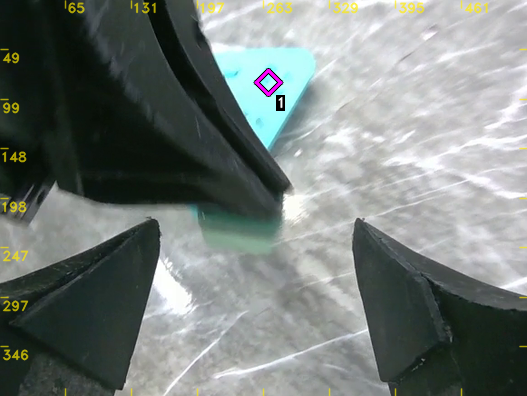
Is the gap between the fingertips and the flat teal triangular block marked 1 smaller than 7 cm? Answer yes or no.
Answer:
no
